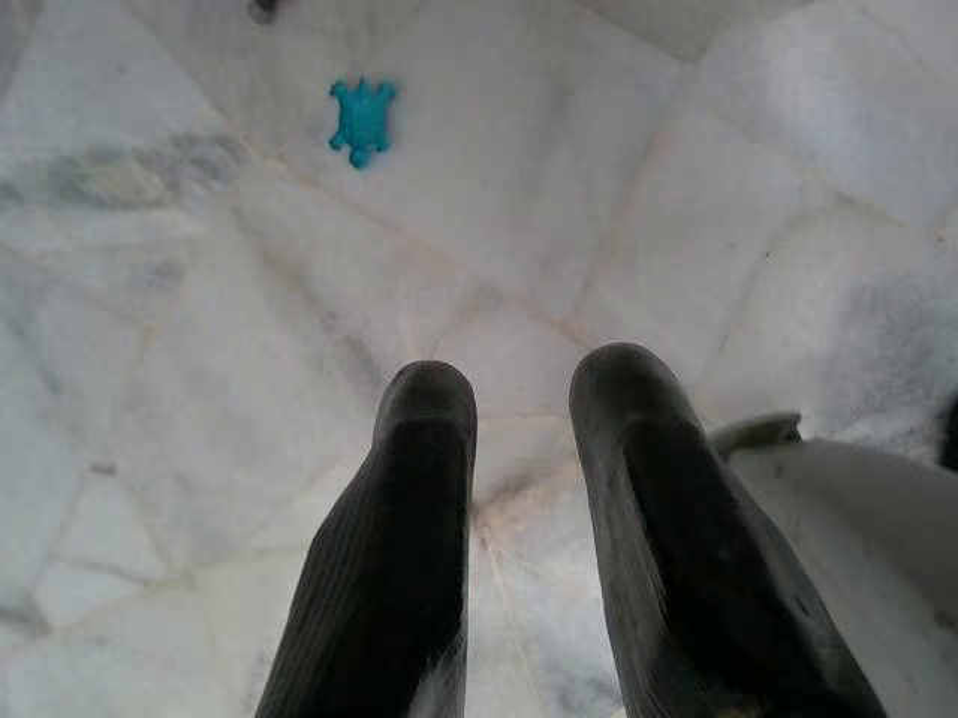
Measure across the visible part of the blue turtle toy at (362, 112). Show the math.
True size ≈ 9.0 cm
Edges: (362, 80), (362, 168)
Size in pixels = 168 - 80 = 88 px
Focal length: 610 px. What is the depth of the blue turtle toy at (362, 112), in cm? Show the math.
Distance = focal length × true size / size in pixels = 610 × 9.0 / 88 = 62.4 cm
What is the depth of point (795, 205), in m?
0.584
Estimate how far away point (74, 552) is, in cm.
75.7
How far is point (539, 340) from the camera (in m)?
0.632
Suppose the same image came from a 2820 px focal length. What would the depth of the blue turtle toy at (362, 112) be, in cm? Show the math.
Distance = focal length × true size / size in pixels = 2820 × 9.0 / 88 = 288.4 cm
